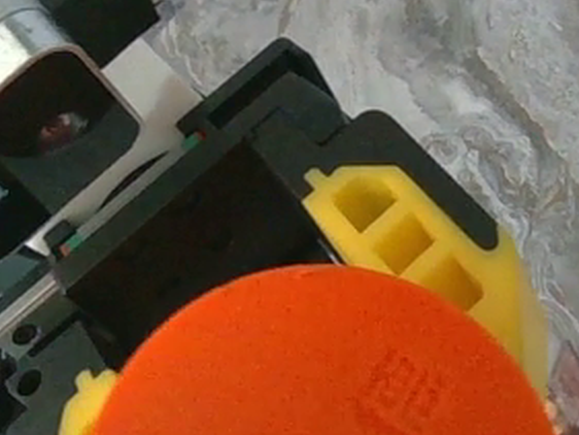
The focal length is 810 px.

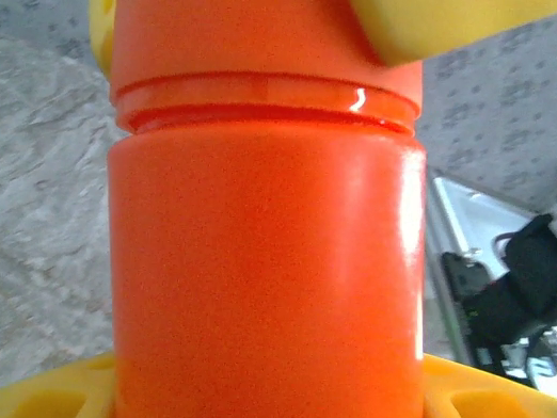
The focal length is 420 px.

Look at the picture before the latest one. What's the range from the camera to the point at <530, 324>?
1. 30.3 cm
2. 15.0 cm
2
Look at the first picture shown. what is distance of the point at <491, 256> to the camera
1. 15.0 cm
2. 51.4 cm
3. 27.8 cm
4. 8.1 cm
1
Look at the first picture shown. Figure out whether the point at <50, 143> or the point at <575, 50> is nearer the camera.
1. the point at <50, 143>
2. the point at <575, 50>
1
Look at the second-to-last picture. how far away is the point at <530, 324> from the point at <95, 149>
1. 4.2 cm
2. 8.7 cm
2
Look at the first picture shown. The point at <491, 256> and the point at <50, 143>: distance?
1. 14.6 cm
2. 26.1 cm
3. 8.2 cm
3
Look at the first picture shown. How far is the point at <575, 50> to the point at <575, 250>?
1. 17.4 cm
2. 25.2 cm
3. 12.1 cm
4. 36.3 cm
3
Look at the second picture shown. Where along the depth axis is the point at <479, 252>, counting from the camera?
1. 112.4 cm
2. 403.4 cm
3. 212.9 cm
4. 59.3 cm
4
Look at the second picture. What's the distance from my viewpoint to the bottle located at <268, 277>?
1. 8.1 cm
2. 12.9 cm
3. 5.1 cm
3
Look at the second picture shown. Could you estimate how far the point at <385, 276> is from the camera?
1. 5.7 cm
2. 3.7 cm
1
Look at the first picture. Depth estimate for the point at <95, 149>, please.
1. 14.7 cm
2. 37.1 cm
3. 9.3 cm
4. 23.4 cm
1
